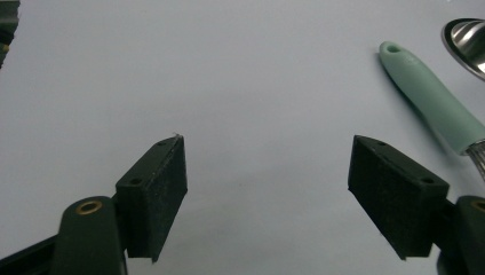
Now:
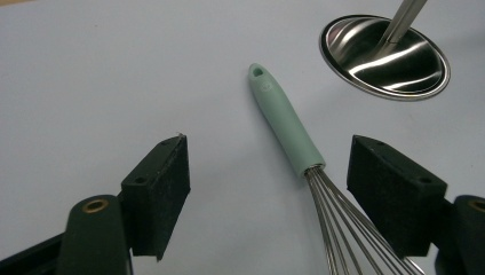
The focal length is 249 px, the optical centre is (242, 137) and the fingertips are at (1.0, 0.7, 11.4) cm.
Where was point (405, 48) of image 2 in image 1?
out of view
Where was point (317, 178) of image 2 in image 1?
[482, 154]
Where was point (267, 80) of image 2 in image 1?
[408, 56]
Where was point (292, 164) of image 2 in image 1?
[439, 140]
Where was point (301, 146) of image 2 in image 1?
[462, 120]
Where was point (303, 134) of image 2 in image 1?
[461, 110]
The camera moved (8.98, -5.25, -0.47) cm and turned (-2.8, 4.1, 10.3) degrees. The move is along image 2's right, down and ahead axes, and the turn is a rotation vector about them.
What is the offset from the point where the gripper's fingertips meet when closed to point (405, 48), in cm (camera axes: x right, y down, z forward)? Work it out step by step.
Same point in image 1: out of view, so can't triangulate
Depth by eye ≈ 28.1 cm
Right of the camera ≈ 18.6 cm
Down from the camera ≈ -10.1 cm
Offset = (right, down, depth) − fingertips = (18.6, -10.1, 28.1) − (1.0, 0.7, 11.4) = (17.6, -10.8, 16.7) cm
Would the fingertips close on that exact spot? no
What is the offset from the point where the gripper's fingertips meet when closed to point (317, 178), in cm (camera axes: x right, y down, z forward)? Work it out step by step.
Same point in image 1: (482, 154)
Lens distortion: small
Corrected for the turn = (482, 154) rotated by (2.8, -4.1, -10.3) degrees = (448, 102)
Parallax in x = 448 − 317 = 131 px
Pixels from centre = 448 − 242 = 206 px
Depth = (focal length × move right − pixels from centre × move ahead) / parallax = (249 × 8.98 − 206 × (-0.47)) / 131 = (2236.02 − (-96.82)) / 131 = 2332.84 / 131 = 17.8 cm
Right of the camera = (x − centre x) × depth / focal length = (317 − 242) × 17.8 / 249 = 5.4 cm
Down from the camera = (y − centre y) × depth / focal length = (178 − 137) × 17.8 / 249 = 2.9 cm
Offset = (right, down, depth) − fingertips = (5.4, 2.9, 17.8) − (1.0, 0.7, 11.4) = (4.4, 2.2, 6.4) cm
Would the fingertips close on that exact spot? no
